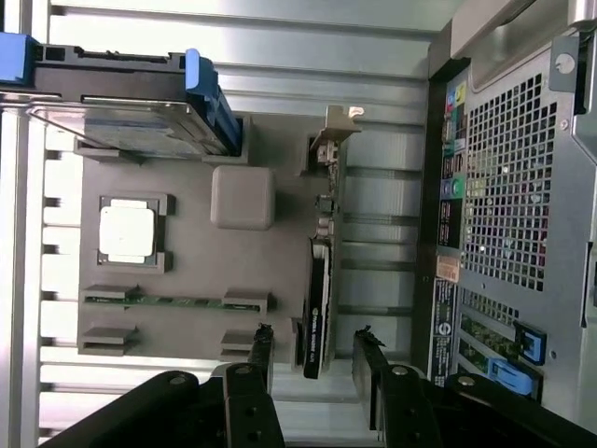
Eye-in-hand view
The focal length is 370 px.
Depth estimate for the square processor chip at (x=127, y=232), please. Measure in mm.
290 millimeters or so.

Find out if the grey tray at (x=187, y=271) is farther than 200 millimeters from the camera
Yes.

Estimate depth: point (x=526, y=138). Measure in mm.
196 millimeters or so.

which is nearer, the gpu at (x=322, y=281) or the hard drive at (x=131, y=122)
The hard drive is nearer the lens.

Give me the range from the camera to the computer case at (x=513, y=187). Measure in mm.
Somewhere near 204 millimeters.

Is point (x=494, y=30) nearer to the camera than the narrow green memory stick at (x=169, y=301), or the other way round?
Point (x=494, y=30), I think.

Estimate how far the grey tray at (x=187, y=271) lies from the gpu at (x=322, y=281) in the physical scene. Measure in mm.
Roughly 131 millimeters in a straight line.

